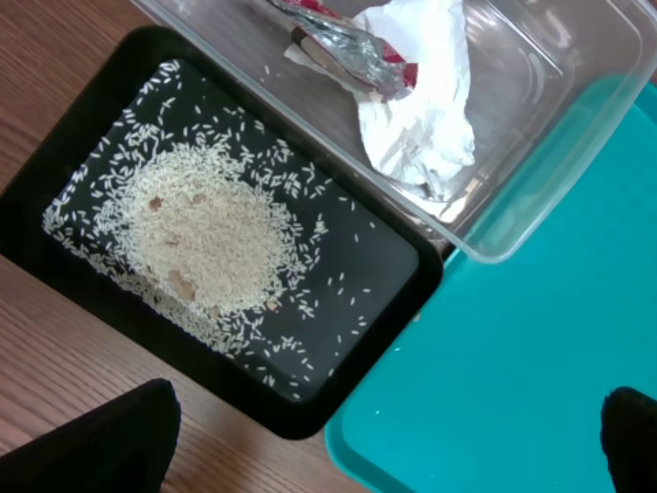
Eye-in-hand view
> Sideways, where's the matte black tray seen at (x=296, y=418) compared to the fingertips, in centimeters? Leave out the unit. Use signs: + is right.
-8.1
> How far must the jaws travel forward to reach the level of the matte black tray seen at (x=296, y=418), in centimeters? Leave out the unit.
19.9
